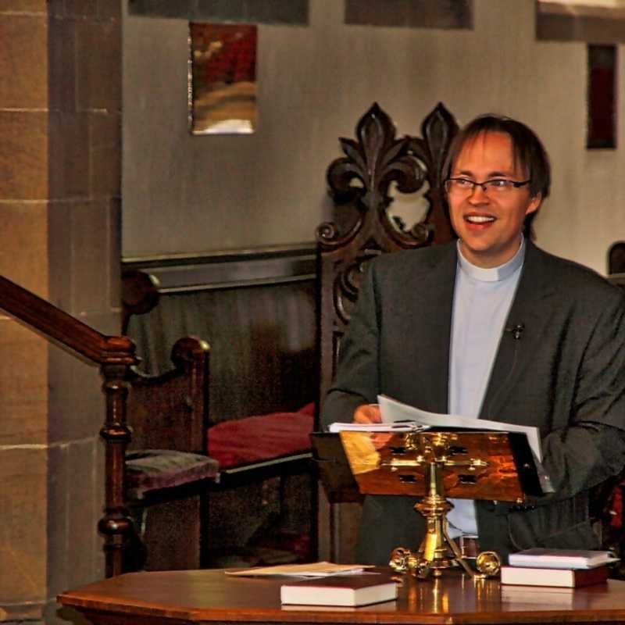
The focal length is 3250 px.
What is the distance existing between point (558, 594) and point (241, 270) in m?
8.72

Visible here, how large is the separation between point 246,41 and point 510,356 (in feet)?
26.0

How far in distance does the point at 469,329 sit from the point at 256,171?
7.90 meters

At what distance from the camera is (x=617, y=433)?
6.99 m

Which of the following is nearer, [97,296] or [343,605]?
[343,605]

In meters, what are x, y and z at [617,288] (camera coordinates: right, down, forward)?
(0.68, -0.05, 7.26)

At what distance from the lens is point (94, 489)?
431 inches

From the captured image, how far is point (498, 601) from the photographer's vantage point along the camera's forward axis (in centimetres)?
598

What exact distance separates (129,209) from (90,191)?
329cm

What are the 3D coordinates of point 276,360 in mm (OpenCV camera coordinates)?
(-165, 223, 15077)

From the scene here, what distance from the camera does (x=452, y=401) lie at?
23.7 ft

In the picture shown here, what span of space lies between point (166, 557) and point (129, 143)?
9.70ft

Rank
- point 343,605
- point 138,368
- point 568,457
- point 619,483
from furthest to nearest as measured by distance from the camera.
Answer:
1. point 138,368
2. point 619,483
3. point 568,457
4. point 343,605

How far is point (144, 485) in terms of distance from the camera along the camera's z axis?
1098 cm

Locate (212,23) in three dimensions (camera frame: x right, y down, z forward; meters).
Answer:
(-0.45, -1.31, 14.68)

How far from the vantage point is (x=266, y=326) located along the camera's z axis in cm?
1503

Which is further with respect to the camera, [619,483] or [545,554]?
[619,483]

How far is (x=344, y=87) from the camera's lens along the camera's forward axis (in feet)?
51.4

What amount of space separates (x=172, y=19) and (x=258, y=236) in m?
1.29

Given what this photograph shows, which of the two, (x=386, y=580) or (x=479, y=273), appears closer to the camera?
(x=386, y=580)

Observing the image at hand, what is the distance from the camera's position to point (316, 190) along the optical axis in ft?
51.1

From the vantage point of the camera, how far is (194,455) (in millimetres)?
11862

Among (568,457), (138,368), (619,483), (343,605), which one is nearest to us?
(343,605)
